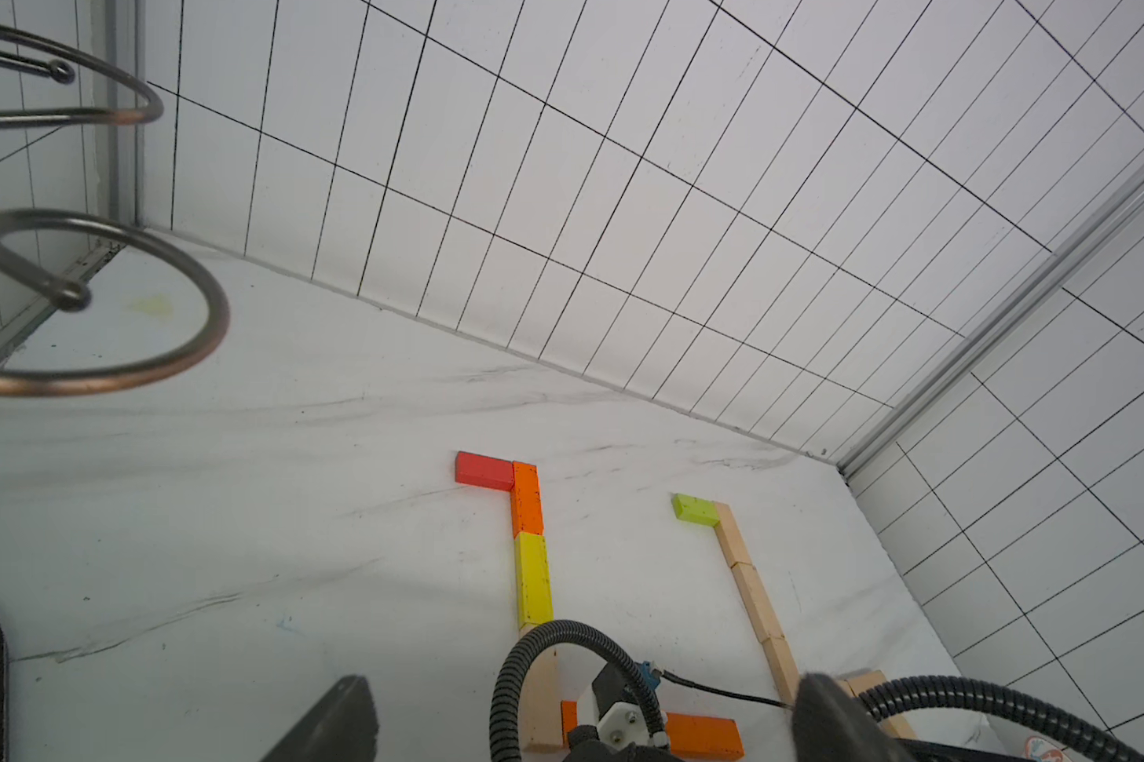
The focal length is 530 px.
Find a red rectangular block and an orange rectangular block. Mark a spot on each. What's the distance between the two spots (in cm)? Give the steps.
Red rectangular block: pixel (491, 472), depth: about 55.1 cm
Orange rectangular block: pixel (527, 515), depth: about 53.4 cm
Difference in the image plane: about 5.5 cm
Depth difference = 55.1 - 53.4 = 1.7 cm
Straight-line distance = sqrt(difference in the image plane^2 + depth difference^2) = sqrt(5.5^2 + 1.7^2) = 5.8 cm
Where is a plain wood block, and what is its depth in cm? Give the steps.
Pixel: (731, 541)
Opposite edges: (715, 502), (740, 563)
Size in pixels = sqrt((740 - 715)^2 + (563 - 502)^2) = 66 px
True size: about 8.0 cm
Distance = focal length * true size / size in pixels = 530 * 8.0 / 66 = 64.2 cm
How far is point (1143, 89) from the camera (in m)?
0.65
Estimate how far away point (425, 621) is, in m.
0.43
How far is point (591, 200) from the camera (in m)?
0.66
